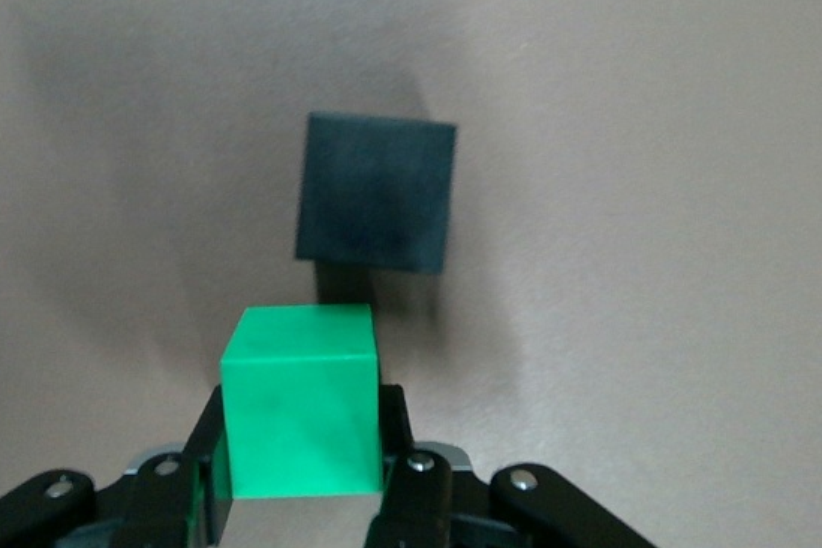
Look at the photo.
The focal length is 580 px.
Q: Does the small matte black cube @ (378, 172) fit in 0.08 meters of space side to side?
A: Yep
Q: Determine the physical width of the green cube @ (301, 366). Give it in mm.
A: Around 33 millimeters across.
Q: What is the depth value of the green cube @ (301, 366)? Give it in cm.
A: The green cube @ (301, 366) sits about 12.3 centimeters away.
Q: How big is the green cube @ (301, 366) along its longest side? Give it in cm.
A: Around 4.6 centimeters long.
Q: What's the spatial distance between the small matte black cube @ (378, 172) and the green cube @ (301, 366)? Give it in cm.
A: I'd say 4.5 centimeters.
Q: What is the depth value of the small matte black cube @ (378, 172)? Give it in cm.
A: Around 13.1 centimeters.
